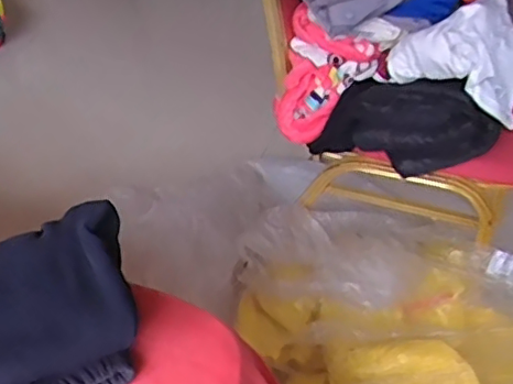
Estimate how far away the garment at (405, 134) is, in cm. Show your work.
Edge pixels: (323, 129), (503, 128)
Physical size: about 30.8 cm
Apparent size = sqrt((503 - 323)^2 + (129 - 128)^2) = 180 px
Focal length: about 620 px
Depth = focal length * physical size / apparent size = 620 * 30.8 / 180 = 106.1 cm
